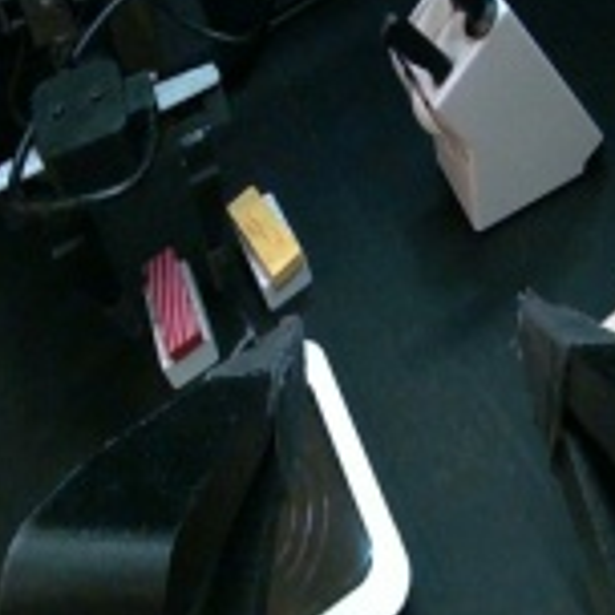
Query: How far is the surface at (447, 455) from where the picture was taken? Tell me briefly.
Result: The range from the camera to the surface at (447, 455) is 408 millimeters.
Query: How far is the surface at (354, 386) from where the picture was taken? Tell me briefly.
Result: The range from the camera to the surface at (354, 386) is 457 millimeters.
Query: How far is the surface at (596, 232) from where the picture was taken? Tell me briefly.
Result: The range from the camera to the surface at (596, 232) is 453 millimeters.
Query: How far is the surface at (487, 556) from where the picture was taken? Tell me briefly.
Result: The range from the camera to the surface at (487, 556) is 368 millimeters.
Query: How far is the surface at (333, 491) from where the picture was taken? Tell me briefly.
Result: The range from the camera to the surface at (333, 491) is 398 millimeters.
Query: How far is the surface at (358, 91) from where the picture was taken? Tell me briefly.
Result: The range from the camera to the surface at (358, 91) is 647 millimeters.
